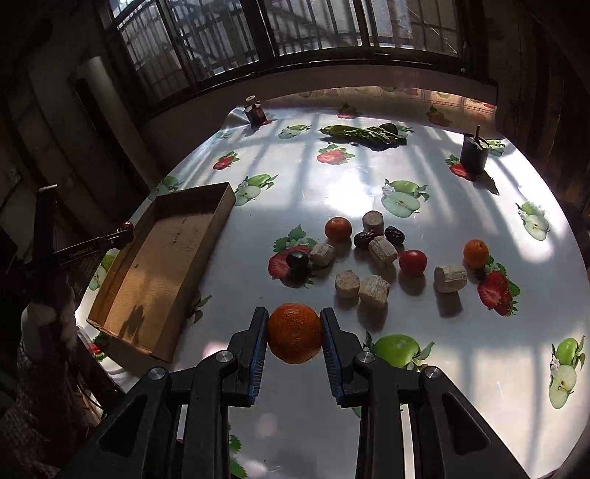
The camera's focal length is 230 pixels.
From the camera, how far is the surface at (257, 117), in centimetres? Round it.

Approx. 60 cm

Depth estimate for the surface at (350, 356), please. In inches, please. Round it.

Approx. 3 in

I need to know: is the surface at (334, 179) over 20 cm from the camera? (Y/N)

Y

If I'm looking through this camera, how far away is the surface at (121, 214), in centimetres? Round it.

Approx. 162 cm

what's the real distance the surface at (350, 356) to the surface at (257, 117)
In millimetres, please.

Approx. 713 mm

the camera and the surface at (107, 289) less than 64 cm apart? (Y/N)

Y

